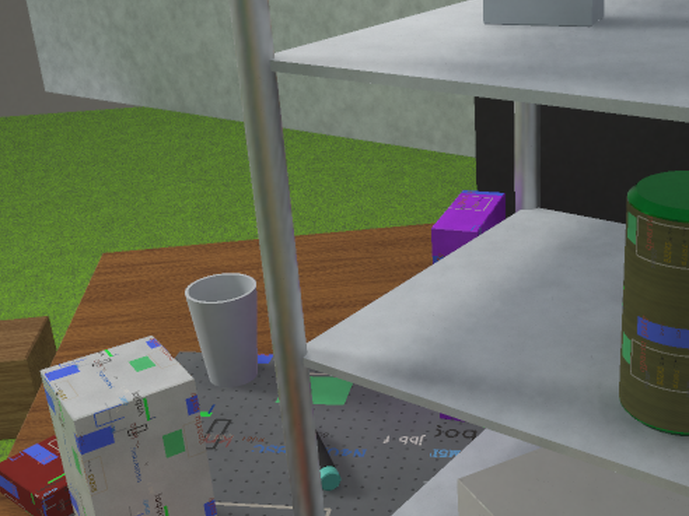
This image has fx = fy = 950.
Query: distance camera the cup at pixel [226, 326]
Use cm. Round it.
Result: 88cm
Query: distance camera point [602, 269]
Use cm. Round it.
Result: 66cm
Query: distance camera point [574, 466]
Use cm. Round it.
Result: 67cm
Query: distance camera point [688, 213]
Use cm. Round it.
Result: 42cm
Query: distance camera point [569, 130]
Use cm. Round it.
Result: 84cm
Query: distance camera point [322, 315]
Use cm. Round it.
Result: 104cm
